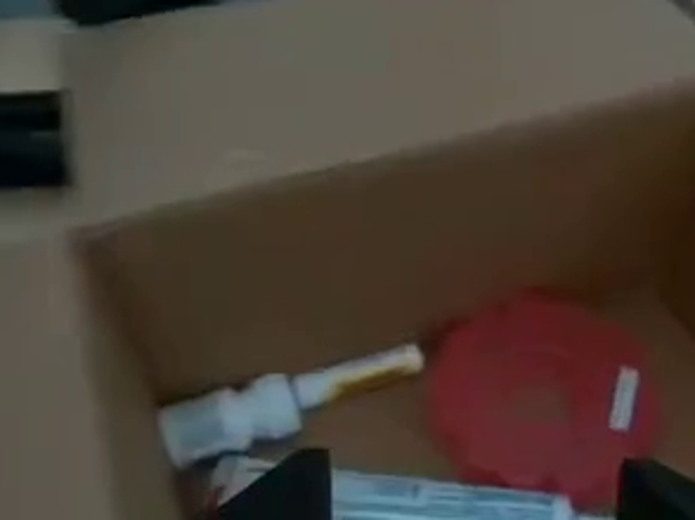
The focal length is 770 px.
Prompt: The white tube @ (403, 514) is the destination. Which way should the small white bottle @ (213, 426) be pushed: left or right?
Response: Right.

Prompt: If the white tube were slid to the red round disc, which way would it move in the image, down or up?
Response: Up.

Prompt: In this gripper camera view, is the red round disc narrow enough to fit between fingers that open to 9 cm?
Response: Nope.

Prompt: Which horizontal direction does the small white bottle take toward the red round disc in this image, right or left?
Response: Right.

